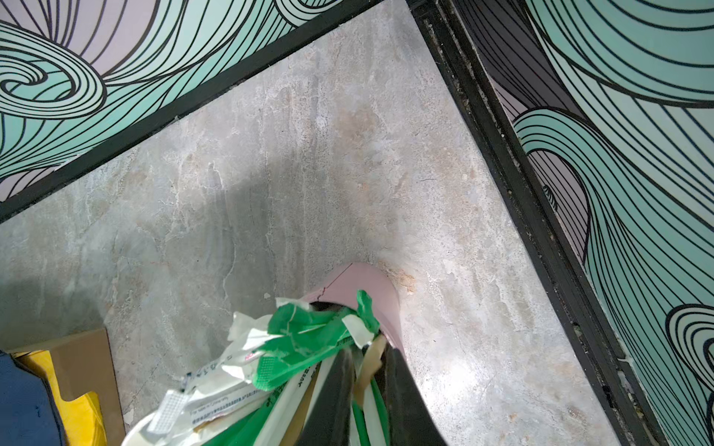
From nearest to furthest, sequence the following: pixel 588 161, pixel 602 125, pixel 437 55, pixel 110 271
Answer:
pixel 602 125 < pixel 588 161 < pixel 437 55 < pixel 110 271

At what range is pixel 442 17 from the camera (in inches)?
13.05

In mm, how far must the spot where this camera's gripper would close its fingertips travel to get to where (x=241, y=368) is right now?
49

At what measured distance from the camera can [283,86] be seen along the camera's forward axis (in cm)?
32.9

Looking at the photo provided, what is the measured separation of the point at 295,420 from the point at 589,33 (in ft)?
1.069

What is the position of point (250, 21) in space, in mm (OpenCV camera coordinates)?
(-147, -233, 314)

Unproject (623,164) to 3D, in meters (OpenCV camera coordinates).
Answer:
(0.237, -0.048, 0.232)

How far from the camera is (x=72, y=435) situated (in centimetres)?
30.8

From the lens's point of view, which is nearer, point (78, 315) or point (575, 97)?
point (575, 97)

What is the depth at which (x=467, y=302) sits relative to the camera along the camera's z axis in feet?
0.995

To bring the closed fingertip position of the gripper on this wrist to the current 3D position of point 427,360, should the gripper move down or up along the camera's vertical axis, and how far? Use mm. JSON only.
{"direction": "down", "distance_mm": 110}

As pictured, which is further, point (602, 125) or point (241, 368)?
point (602, 125)

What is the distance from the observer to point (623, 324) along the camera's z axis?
1.041 ft

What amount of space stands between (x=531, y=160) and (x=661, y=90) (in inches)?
6.47

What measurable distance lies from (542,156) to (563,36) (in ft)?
0.431

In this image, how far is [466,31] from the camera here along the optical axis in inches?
13.84

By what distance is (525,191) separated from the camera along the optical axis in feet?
1.117

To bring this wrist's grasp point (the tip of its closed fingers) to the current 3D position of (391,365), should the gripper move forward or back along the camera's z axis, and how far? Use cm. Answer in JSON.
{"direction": "back", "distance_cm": 1.8}

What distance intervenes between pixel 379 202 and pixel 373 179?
0.092 ft

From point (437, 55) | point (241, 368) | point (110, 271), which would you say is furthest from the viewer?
point (110, 271)

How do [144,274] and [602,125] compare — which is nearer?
[602,125]

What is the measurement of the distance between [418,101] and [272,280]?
283 mm

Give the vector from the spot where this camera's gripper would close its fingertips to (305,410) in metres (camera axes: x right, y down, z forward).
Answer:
(-0.023, 0.020, 0.004)

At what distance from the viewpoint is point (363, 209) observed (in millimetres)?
317

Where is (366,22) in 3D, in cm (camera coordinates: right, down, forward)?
(-0.1, -23.7, 32.2)

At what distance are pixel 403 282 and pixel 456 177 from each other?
0.137m

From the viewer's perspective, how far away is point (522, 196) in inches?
12.90
